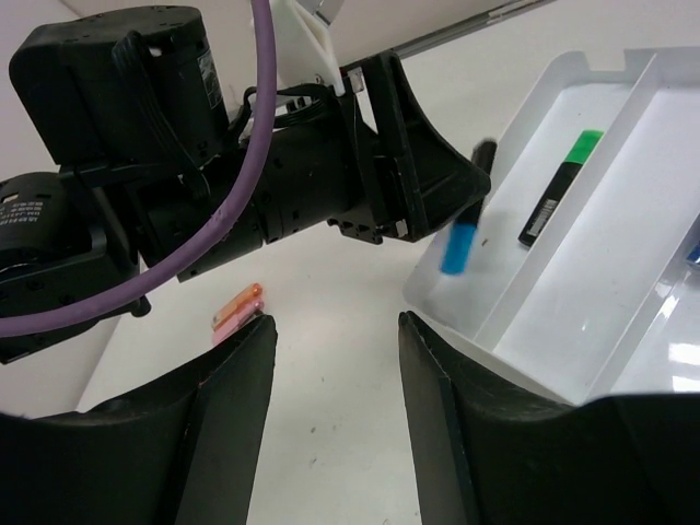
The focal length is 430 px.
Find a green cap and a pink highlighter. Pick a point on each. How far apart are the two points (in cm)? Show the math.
Green cap: at (588, 139), depth ≈ 33.7 cm
Pink highlighter: at (252, 308), depth ≈ 52.5 cm
Gap across the image ≈ 34.3 cm
Depth gap = 52.5 − 33.7 = 18.8 cm
Total distance = √(gap across the image² + depth gap²) = √(34.3² + 18.8²) = 39.1 cm
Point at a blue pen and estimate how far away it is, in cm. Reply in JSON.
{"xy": [463, 232], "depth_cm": 31.6}
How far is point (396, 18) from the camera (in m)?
0.60
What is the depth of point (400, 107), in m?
0.23
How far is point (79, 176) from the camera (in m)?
0.17
